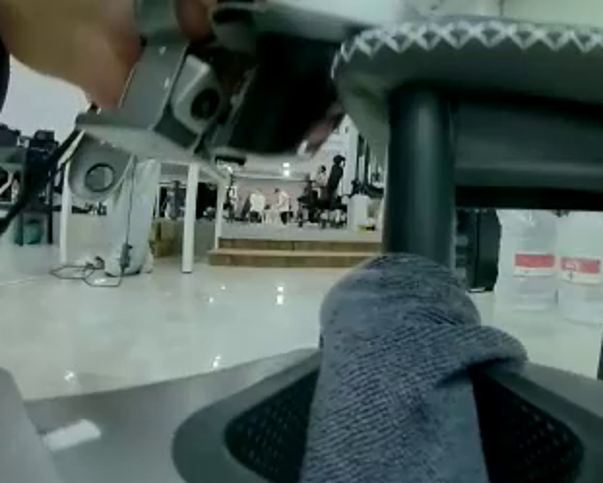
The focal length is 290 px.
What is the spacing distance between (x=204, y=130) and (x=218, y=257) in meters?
2.257

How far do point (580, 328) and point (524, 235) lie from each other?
0.459 meters

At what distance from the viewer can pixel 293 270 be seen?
2.253 m

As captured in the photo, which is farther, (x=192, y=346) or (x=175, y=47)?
(x=192, y=346)

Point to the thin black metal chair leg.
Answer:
(419, 179)

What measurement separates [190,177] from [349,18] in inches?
79.03

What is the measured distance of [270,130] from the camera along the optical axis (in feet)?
0.534

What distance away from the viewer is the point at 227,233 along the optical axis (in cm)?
277.3

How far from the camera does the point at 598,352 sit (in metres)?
0.503

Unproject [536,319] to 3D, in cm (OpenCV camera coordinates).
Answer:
(84.9, 32.5, 85.4)

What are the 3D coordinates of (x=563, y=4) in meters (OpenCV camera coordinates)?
(1.732, -1.759, 1.140)

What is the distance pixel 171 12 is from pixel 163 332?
3.135 ft

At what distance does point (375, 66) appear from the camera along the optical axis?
92mm

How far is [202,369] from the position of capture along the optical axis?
0.701 meters

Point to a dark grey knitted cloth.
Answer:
(388,419)

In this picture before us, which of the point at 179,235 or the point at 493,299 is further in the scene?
the point at 179,235

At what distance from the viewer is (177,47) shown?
133 millimetres

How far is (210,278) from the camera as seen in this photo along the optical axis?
1.853m

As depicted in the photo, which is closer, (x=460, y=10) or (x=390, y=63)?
(x=390, y=63)
